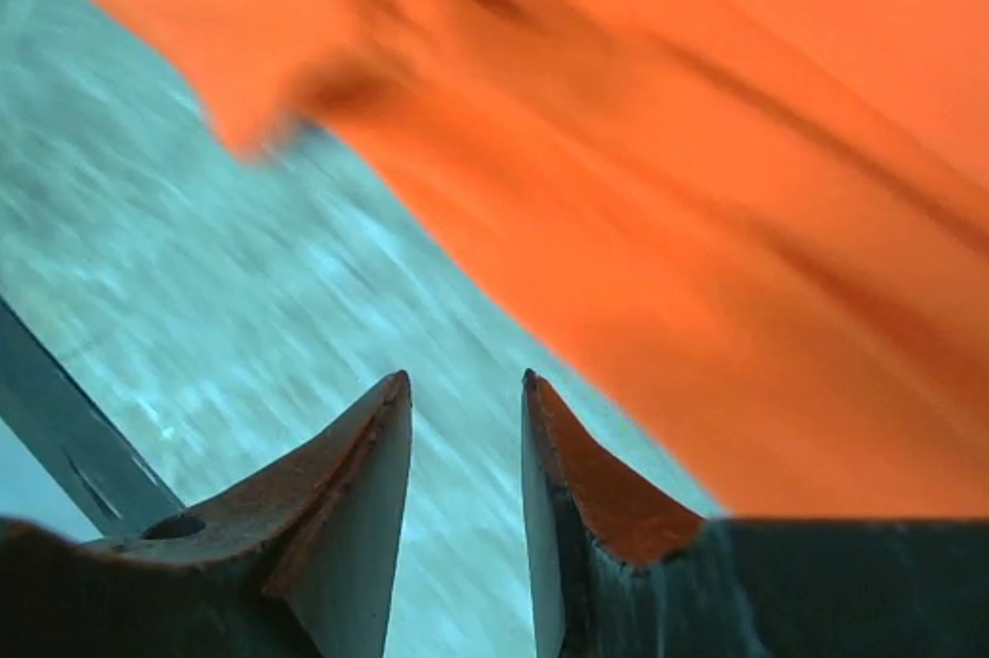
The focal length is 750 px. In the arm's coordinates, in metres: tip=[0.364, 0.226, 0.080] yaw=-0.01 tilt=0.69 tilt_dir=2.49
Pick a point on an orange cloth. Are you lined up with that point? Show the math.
Orange cloth: pixel (732, 107)
Spot straight below the gripper: (587, 290)
Error right in the picture ≈ 0.030 m
Error up in the picture ≈ 0.049 m
Picture right, in the arm's axes = (cos(yaw), sin(yaw)) = (cos(-0.01), sin(-0.01)) = (1.000, -0.010)
Picture up, in the arm's axes = (-sin(yaw), cos(yaw)) = (0.010, 1.000)
Move = error right · picture right + error up · picture up = 0.030 · (1.000, -0.010) + 0.049 · (0.010, 1.000) = (0.030, 0.049) m
Target = tip + move = (0.364, 0.226) + (0.030, 0.049) = (0.394, 0.275) m
Distance to move = √(0.030² + 0.049²) = 0.057 m
Lined up (within 0.02 m)? 0.057 ≥ 0.02, so no
